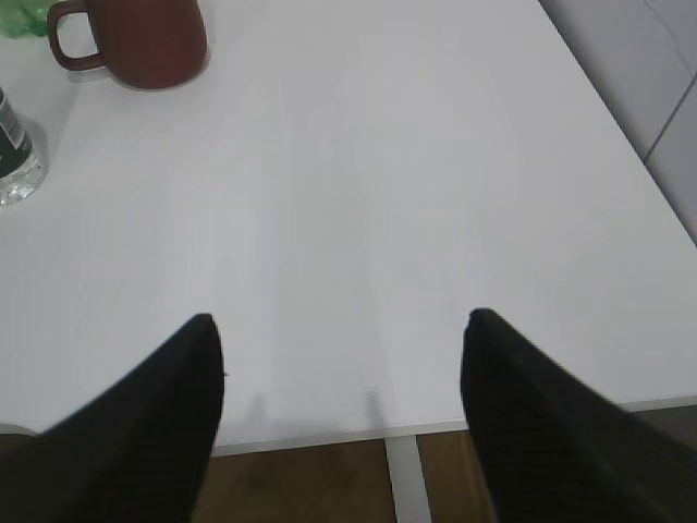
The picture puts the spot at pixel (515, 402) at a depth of 9 centimeters.
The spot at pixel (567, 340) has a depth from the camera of 30 centimeters.
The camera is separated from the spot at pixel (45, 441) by 7 centimeters.
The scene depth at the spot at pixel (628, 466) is 7 centimeters.
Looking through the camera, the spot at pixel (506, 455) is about 10 centimeters away.
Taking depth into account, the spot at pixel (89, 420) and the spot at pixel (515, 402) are 7 centimeters apart.
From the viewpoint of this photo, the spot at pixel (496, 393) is 10 centimeters away.
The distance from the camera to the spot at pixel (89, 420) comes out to 8 centimeters.
